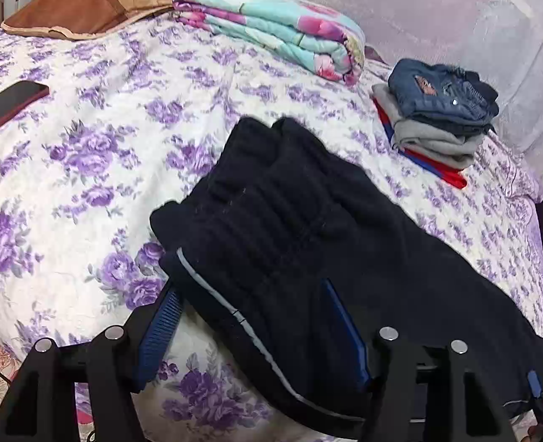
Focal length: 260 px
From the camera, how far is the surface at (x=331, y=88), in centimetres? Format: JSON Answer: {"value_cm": 41.0}
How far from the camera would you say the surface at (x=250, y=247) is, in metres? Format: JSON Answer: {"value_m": 0.120}
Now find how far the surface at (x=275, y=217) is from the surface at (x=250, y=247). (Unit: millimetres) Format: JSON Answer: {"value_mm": 23}
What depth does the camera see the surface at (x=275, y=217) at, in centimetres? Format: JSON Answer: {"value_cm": 13.3}
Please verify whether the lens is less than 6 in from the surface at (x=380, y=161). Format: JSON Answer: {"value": false}
